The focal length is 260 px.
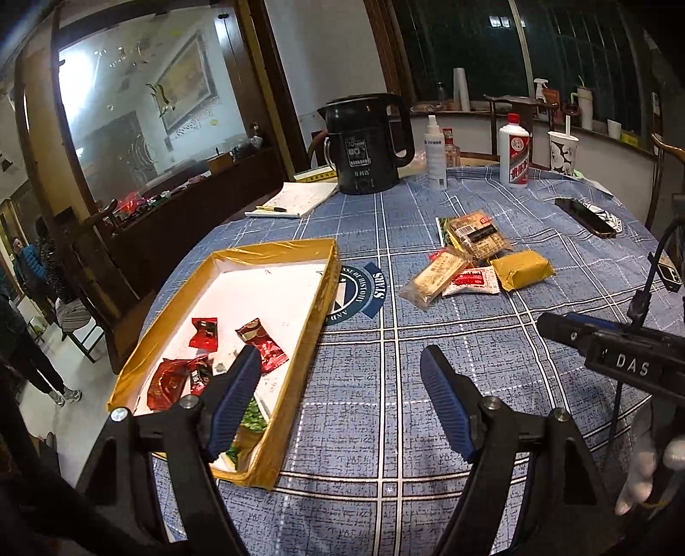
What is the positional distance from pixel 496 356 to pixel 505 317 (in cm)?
5.2

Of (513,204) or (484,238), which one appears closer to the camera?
(484,238)

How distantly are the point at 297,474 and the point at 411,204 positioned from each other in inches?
19.18

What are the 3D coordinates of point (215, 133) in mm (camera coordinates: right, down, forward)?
(-787, -947, 1350)

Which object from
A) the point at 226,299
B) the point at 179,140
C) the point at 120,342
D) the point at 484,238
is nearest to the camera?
the point at 484,238

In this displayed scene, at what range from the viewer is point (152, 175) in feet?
3.674

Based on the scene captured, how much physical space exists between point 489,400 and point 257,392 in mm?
217

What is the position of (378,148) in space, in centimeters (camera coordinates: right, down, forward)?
(8.6, -29.9, 53.2)

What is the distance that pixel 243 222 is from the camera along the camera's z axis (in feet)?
2.038

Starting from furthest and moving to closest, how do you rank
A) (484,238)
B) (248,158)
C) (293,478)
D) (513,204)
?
(248,158), (513,204), (484,238), (293,478)

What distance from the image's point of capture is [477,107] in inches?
44.96

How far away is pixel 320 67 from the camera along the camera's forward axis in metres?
1.433

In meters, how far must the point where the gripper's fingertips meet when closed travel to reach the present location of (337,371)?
0.119

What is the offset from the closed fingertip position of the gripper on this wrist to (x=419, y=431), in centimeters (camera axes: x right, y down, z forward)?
(6.3, 8.2, 4.5)

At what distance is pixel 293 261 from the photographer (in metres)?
0.392

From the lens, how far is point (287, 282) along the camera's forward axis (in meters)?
0.365

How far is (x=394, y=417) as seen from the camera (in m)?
0.191

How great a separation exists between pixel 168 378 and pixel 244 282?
0.195 metres

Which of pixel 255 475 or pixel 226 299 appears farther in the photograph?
pixel 226 299

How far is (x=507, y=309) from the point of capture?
247 mm

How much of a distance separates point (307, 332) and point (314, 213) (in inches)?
14.79

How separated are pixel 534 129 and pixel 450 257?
1.419m

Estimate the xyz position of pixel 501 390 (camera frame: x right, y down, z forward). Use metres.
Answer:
(0.139, 0.092, 0.181)

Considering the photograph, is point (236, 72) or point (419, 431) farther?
point (236, 72)

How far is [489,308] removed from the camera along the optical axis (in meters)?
0.256

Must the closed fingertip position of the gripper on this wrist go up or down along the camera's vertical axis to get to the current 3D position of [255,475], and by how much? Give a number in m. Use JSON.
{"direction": "down", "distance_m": 0.097}

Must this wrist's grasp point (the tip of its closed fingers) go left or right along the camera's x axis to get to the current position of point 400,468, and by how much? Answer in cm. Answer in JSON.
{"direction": "right", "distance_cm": 4.5}
